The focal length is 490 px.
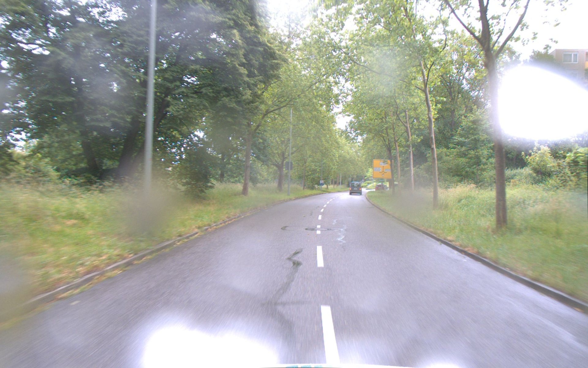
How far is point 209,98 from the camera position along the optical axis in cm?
2189

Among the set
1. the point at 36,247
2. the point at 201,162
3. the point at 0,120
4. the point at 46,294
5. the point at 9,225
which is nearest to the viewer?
the point at 46,294

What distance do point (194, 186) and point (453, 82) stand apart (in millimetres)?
31597

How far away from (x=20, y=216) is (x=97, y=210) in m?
4.05

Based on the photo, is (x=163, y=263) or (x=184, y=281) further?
(x=163, y=263)

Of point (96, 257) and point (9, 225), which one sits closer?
point (96, 257)

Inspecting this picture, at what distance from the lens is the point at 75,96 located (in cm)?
2001

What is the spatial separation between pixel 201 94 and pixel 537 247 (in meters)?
18.7

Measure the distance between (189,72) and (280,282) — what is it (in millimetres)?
16001

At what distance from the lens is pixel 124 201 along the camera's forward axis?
1800 centimetres

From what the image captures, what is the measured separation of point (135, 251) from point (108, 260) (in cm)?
133

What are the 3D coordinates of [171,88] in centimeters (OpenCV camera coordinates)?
(-566, -394, 2200)

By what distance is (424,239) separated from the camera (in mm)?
14013

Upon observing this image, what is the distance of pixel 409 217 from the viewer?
21.1 m

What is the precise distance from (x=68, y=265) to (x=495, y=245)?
8702mm

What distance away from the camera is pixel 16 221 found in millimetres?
10730

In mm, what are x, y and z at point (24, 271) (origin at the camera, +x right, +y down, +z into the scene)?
(-3703, 1159, 6676)

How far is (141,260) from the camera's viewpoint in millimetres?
9360

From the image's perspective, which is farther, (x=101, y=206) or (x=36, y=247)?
(x=101, y=206)

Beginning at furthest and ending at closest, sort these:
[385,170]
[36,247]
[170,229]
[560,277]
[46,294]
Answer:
[385,170] > [170,229] > [36,247] > [560,277] > [46,294]

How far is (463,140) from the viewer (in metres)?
37.2

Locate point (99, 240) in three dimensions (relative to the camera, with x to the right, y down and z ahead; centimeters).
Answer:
(-374, 106, 928)

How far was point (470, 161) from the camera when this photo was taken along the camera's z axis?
123ft
